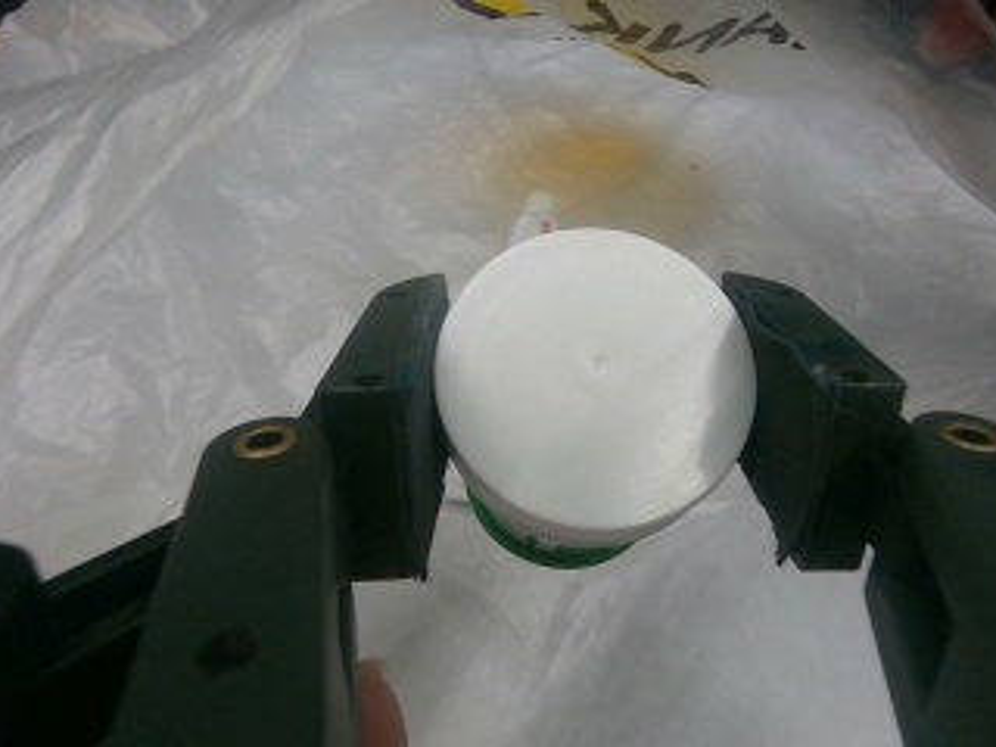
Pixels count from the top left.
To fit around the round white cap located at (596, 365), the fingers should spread 4.5 cm.
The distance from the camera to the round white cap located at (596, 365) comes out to 9.4 cm.
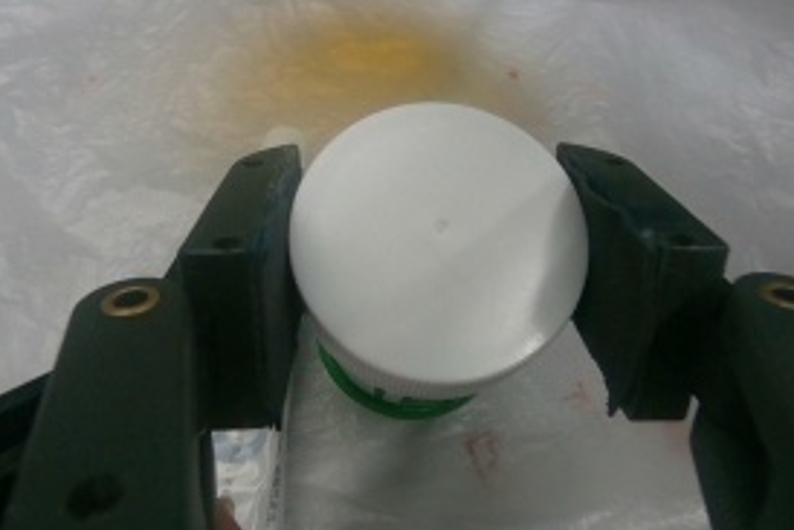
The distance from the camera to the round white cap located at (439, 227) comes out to 9.5 cm.
